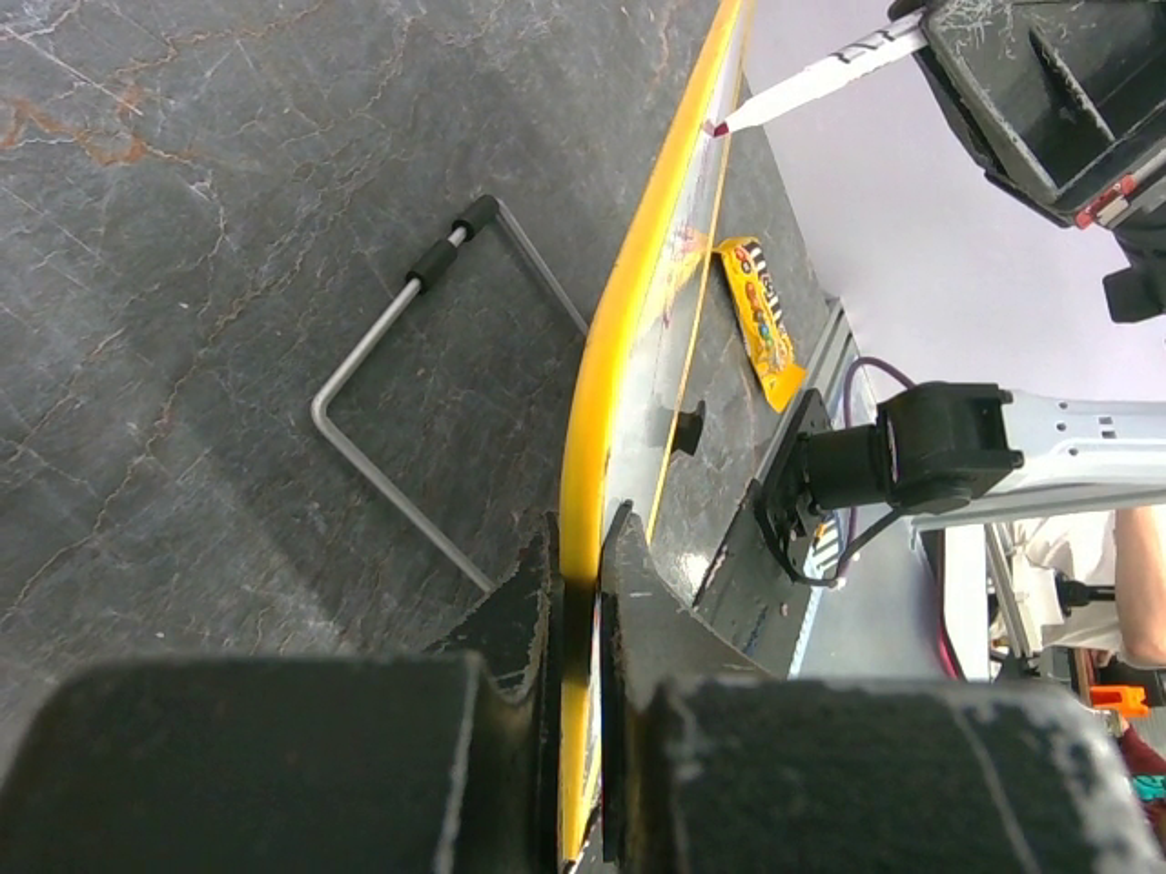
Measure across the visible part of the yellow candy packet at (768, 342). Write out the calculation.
Physical size ≈ 13.8 cm
Edge pixels: (733, 239), (789, 401)
Apparent size = √((789 - 733)² + (401 - 239)²) = 171 px
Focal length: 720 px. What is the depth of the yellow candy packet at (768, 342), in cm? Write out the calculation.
Depth = focal length · physical size / apparent size = 720 · 13.8 / 171 = 58.1 cm
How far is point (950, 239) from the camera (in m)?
0.735
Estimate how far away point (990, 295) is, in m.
0.753
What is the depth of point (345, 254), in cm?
25.6
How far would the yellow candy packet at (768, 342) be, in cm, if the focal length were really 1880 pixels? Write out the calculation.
Depth = focal length · physical size / apparent size = 1880 · 13.8 / 171 = 151.7 cm
